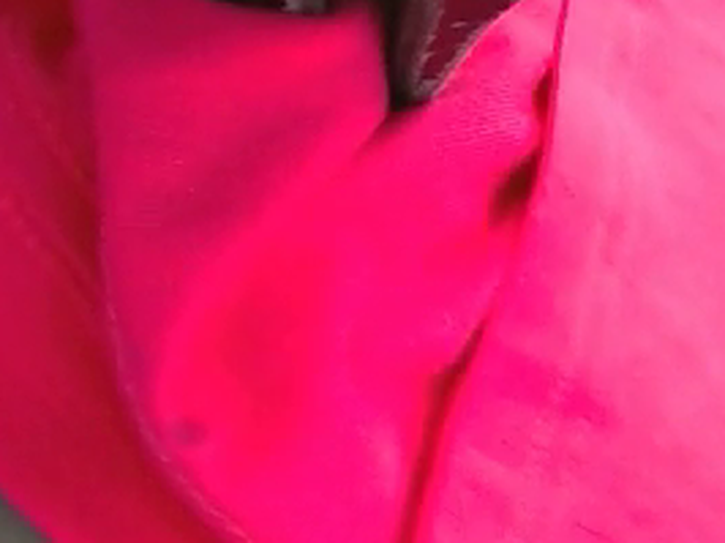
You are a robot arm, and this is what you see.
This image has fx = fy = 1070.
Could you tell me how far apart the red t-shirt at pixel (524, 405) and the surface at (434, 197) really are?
Approx. 3.1 cm
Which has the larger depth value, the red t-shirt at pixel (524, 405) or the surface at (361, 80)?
The red t-shirt at pixel (524, 405)
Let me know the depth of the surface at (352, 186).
Approx. 13.1 cm
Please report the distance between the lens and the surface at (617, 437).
Approx. 15.6 cm
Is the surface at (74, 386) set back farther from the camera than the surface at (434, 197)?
No
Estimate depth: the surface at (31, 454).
Approx. 11.5 cm
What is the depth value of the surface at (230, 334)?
Approx. 12.3 cm
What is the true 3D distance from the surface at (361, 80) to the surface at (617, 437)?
Approx. 6.8 cm
